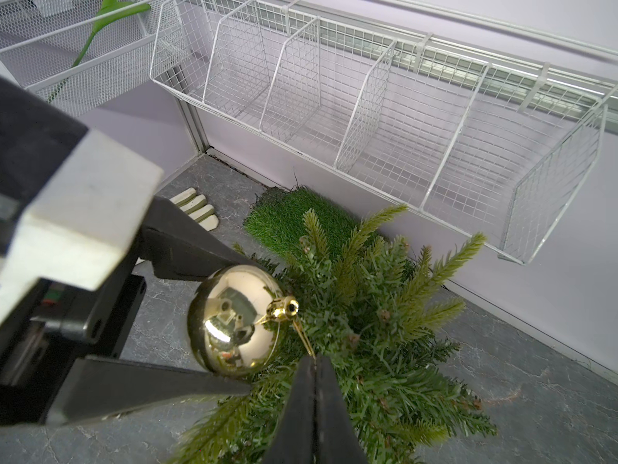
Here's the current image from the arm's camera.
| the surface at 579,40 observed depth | 24 centimetres |
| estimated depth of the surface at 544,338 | 50 centimetres |
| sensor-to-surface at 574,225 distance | 35 centimetres |
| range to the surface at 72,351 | 10 centimetres |
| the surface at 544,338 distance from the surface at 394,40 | 58 centimetres |
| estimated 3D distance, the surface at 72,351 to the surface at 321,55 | 42 centimetres |
